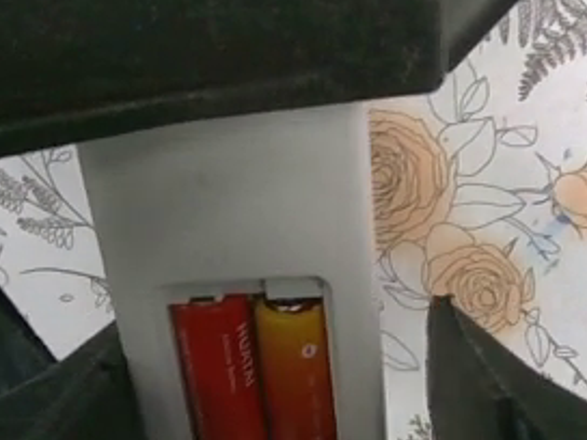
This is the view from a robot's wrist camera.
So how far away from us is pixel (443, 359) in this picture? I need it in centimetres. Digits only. 12.4
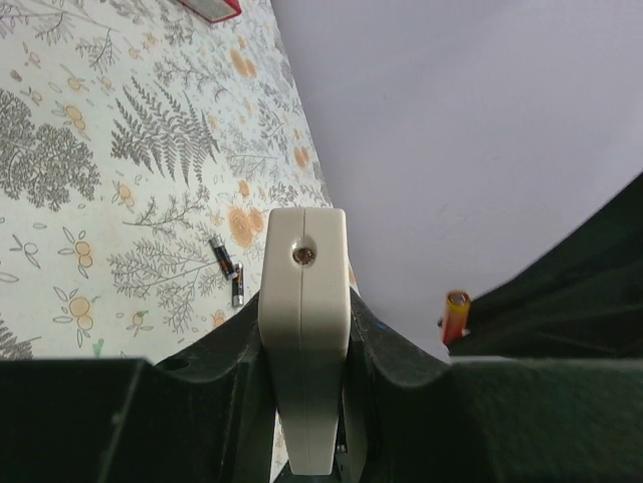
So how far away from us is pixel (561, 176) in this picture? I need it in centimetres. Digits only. 68.3
